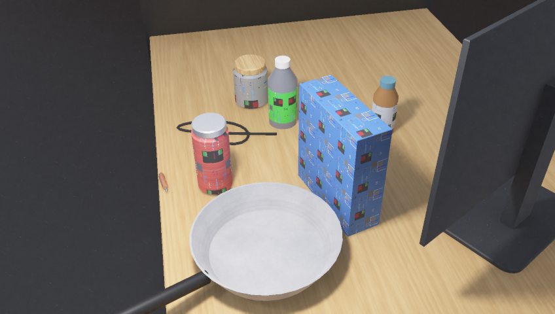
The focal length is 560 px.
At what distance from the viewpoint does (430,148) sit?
111.7cm

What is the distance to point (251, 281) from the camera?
0.861 meters

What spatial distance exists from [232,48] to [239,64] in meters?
0.279

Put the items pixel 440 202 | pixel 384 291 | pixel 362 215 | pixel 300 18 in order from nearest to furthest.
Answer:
pixel 440 202 < pixel 384 291 < pixel 362 215 < pixel 300 18

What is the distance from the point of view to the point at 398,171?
1.064 m

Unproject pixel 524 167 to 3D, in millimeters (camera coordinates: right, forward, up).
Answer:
(378, 860, -16)

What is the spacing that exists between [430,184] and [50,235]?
1559 mm

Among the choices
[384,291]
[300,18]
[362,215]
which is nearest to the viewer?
[384,291]

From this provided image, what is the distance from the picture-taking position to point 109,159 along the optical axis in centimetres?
242.7

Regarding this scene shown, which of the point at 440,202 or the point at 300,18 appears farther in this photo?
the point at 300,18

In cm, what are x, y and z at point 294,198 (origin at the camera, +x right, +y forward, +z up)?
(2.9, 96.9, -7.2)

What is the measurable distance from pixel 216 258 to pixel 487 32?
0.530 meters

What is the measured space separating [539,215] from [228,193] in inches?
20.90

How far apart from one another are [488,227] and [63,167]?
1925mm

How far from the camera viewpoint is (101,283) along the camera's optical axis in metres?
1.910

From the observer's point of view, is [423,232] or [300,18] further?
[300,18]

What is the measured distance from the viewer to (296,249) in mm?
911

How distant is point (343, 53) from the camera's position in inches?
55.90

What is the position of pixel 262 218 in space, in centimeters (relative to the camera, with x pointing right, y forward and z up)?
(-2.6, 96.6, -10.6)

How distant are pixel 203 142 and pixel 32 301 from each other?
1.249m

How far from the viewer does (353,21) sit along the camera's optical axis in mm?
1560

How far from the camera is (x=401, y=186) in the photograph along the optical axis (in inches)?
40.58

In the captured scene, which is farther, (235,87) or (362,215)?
(235,87)
